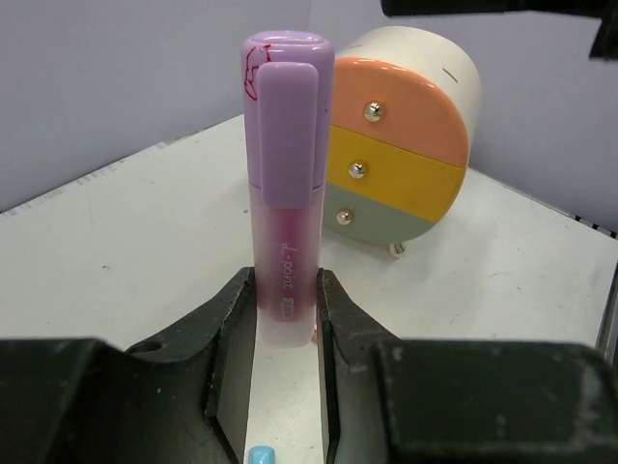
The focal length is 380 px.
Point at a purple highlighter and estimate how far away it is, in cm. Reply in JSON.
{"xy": [288, 65], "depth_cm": 8.9}
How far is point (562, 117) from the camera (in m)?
0.642
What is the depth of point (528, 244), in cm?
59.1
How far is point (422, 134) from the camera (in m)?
0.395
